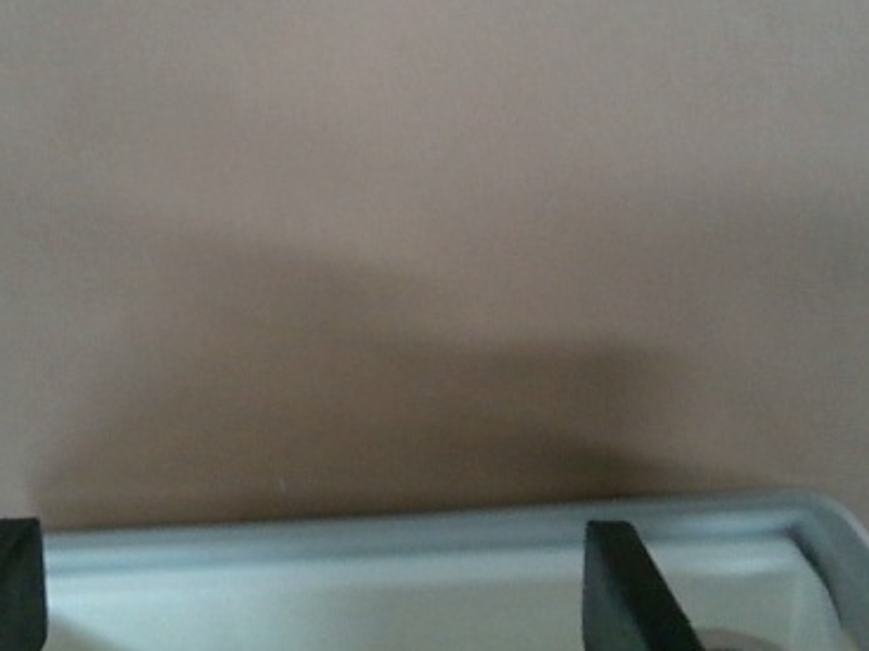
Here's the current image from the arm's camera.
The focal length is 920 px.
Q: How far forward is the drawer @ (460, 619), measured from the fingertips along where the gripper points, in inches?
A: To be level with the drawer @ (460, 619), the gripper must still advance 4.6 inches.
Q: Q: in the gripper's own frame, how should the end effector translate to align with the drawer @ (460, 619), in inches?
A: The planar move that aligns the end effector with the drawer @ (460, 619) is 1.5 inches right and 2.8 inches down.
